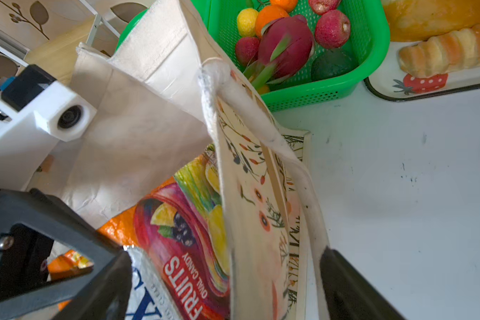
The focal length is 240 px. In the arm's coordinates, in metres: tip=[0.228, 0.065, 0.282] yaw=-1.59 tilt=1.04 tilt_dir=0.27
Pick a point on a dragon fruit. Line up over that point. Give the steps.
Dragon fruit: at (288, 45)
Going straight down, the gripper lands at: (315, 267)
Error right in the picture ≈ 0.023 m, after correcting for the viewing angle (in raw pixels, the point is left of the landing spot)
Error up in the picture ≈ 0.274 m
Picture right, in the arm's axes = (cos(yaw), sin(yaw)) = (cos(-1.59), sin(-1.59)) = (-0.019, -1.000)
Picture up, in the arm's axes = (-sin(yaw), cos(yaw)) = (1.000, -0.019)
Move = error right × picture right + error up × picture up = 0.023 × (-0.019, -1.000) + 0.274 × (1.000, -0.019) = (0.274, -0.028) m
New position = tip + move = (0.228, 0.065) + (0.274, -0.028) = (0.502, 0.037) m
Length of the move = √(0.274² + (-0.028)²) = 0.275 m
Lined up before moving (within 0.02 m)? 0.275 ≥ 0.02, so no
